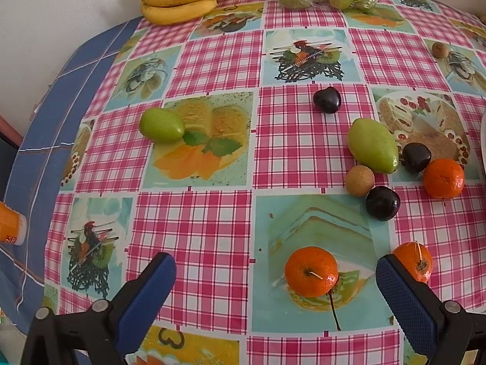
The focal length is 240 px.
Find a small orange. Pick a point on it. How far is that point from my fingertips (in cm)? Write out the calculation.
Where the fingertips would meet: pixel (273, 246), depth ~ 13.1 cm
Small orange: pixel (311, 271), depth ~ 15.1 cm
Forward = object depth - fingertip depth = 15.1 - 13.1 = 2.0 cm
Right of the fingertips ~ 2.5 cm
Down from the fingertips ~ 2.4 cm
Distance = sqrt(forward**2 + right**2 + down**2) = sqrt(2.0**2 + 2.5**2 + 2.4**2) = 4.0 cm
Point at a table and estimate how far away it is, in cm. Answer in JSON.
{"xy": [207, 229], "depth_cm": 20.1}
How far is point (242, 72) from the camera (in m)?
0.272
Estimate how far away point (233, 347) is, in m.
0.158
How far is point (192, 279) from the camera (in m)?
0.184
